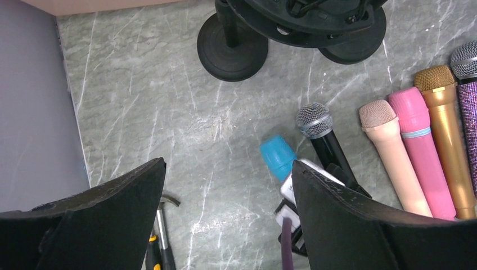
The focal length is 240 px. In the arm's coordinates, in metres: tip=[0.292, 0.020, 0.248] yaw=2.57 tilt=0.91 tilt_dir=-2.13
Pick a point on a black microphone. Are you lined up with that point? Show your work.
Black microphone: pixel (313, 119)
Where the gripper would land, going straight down: (236, 150)
Error right in the picture ~ 0.107 m
Error up in the picture ~ 0.046 m
Picture right, in the arm's axes = (cos(yaw), sin(yaw)) = (cos(2.57), sin(2.57)) = (-0.841, 0.541)
Picture up, in the arm's axes = (-sin(yaw), cos(yaw)) = (-0.541, -0.841)
Move = error right * picture right + error up * picture up = 0.107 * (-0.841, 0.541) + 0.046 * (-0.541, -0.841) = (-0.115, 0.019) m
Target = tip + move = (0.292, 0.020) + (-0.115, 0.019) = (0.177, 0.039) m
Distance to move = sqrt((-0.115)**2 + 0.019**2) = 0.117 m
Lined up (within 0.02 m)? 0.117 >= 0.02, so no
